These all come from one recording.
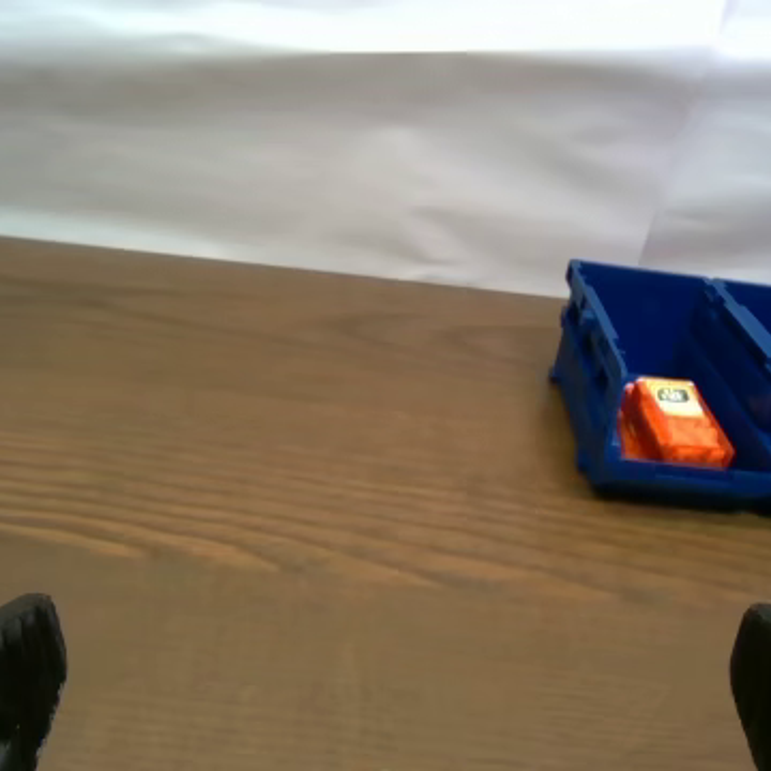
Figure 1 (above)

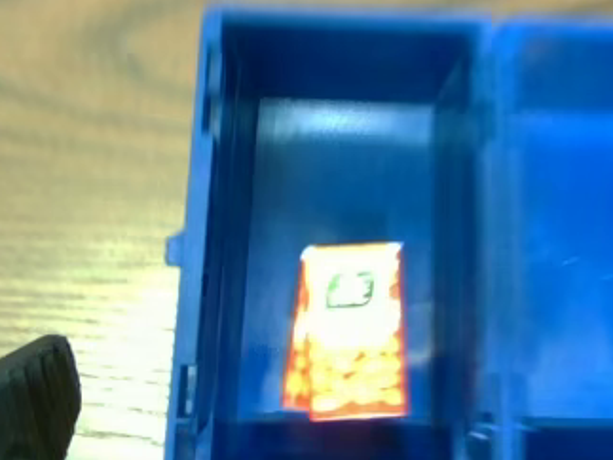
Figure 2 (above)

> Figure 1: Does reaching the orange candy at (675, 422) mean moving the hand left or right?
right
